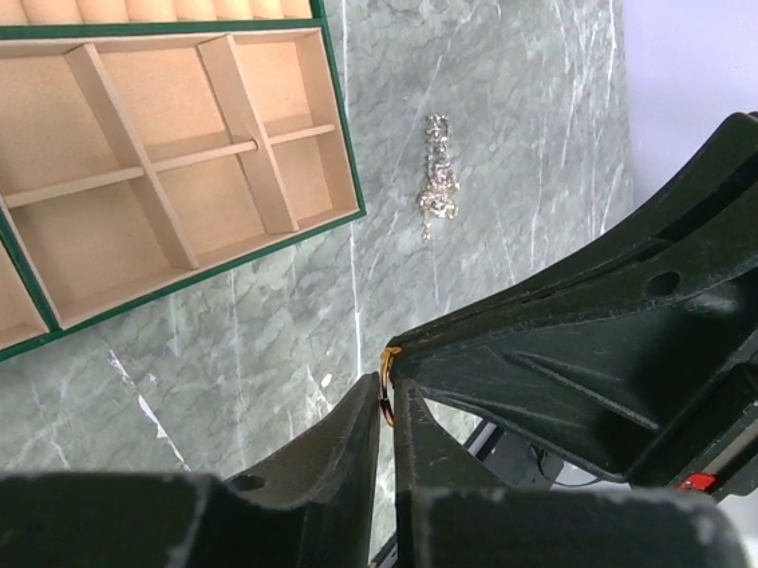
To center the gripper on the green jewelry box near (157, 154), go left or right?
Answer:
left
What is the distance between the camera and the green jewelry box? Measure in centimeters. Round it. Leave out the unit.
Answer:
20
